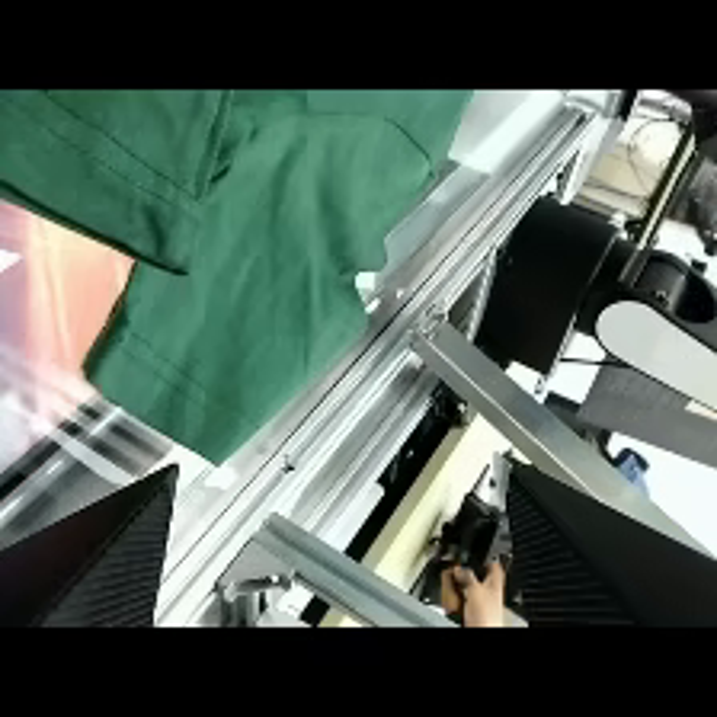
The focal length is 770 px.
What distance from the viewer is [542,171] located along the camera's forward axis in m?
0.642

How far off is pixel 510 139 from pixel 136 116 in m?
0.419

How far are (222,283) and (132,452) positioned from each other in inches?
3.01

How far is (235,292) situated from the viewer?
278 millimetres

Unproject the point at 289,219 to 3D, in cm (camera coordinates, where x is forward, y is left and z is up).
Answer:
(29.0, 1.7, 5.7)

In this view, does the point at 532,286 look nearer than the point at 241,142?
No

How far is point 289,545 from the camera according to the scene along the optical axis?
393 mm

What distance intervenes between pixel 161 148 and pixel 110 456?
0.134m

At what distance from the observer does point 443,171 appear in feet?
1.501

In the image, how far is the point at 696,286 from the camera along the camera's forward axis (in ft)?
2.003

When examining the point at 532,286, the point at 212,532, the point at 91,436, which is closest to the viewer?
the point at 91,436

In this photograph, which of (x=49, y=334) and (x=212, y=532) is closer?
(x=49, y=334)

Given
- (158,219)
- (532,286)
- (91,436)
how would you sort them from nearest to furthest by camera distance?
(158,219) < (91,436) < (532,286)

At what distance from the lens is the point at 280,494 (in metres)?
0.417

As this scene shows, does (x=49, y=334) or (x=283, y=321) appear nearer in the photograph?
(x=49, y=334)

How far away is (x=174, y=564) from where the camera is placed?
1.232 ft

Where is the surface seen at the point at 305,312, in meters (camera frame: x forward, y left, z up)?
(0.320, 0.012, 0.025)

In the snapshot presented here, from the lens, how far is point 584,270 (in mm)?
587

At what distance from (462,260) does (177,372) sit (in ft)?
1.075

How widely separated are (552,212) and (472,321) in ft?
0.351

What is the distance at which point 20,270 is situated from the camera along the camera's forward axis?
20.1cm

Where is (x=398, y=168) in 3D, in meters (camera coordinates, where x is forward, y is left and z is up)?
(0.355, -0.030, 0.094)

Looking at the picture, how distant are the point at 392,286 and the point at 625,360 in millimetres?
232
